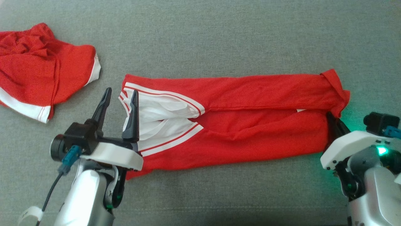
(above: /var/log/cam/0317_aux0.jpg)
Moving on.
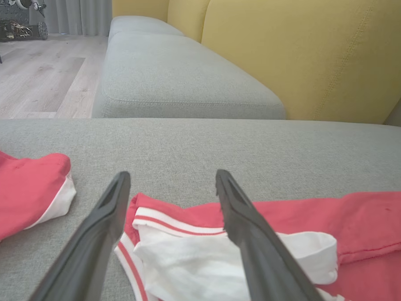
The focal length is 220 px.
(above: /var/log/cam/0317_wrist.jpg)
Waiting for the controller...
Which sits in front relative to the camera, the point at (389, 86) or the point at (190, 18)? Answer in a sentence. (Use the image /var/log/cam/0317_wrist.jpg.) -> Comparing the point at (389, 86) with the point at (190, 18), the nearer to the camera is the point at (389, 86).
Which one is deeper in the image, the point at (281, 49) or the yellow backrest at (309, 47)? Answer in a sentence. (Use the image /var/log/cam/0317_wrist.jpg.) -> Checking the yellow backrest at (309, 47) against the point at (281, 49), the farther from the camera turns out to be the point at (281, 49).
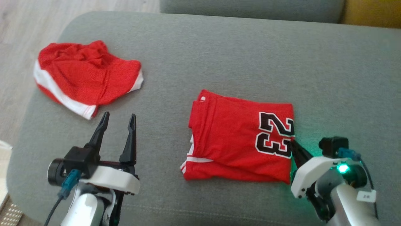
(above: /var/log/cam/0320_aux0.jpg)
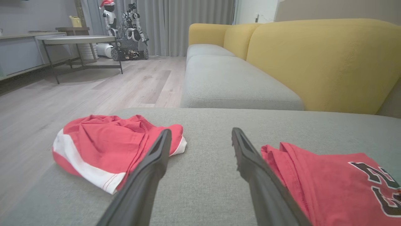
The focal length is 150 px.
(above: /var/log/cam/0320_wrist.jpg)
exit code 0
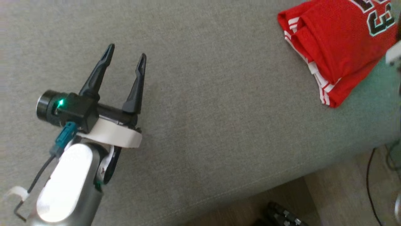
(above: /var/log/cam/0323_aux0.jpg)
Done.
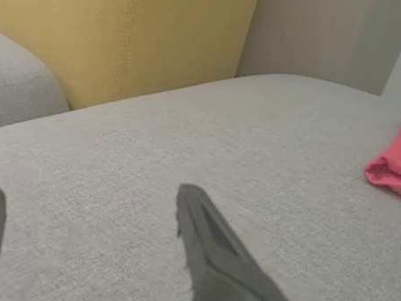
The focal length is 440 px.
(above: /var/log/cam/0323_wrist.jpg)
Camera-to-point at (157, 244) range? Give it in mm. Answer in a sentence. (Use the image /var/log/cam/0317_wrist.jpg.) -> Looking through the camera, the point at (157, 244) is about 135 mm away.
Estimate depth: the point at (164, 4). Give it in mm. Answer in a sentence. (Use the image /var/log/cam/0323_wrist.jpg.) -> Looking through the camera, the point at (164, 4) is about 580 mm away.
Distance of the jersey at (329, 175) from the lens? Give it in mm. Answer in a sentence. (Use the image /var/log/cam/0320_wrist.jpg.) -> The camera is separated from the jersey at (329, 175) by 199 mm.
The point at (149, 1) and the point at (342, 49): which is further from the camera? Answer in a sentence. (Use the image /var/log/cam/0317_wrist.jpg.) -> Of the point at (149, 1) and the point at (342, 49), the one sitting further away is the point at (149, 1).
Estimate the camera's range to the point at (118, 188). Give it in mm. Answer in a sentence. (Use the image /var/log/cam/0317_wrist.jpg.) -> The point at (118, 188) lies at roughly 84 mm from the camera.
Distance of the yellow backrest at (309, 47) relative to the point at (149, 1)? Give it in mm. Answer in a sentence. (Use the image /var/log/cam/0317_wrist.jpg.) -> distance from the point at (149, 1) to the yellow backrest at (309, 47) is roughly 2324 mm
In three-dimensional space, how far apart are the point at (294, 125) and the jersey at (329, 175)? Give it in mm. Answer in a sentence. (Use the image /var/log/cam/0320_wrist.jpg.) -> In the real scene, the point at (294, 125) and the jersey at (329, 175) are separated by 209 mm, point to point.
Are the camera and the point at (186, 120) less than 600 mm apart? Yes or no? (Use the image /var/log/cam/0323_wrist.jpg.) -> Yes
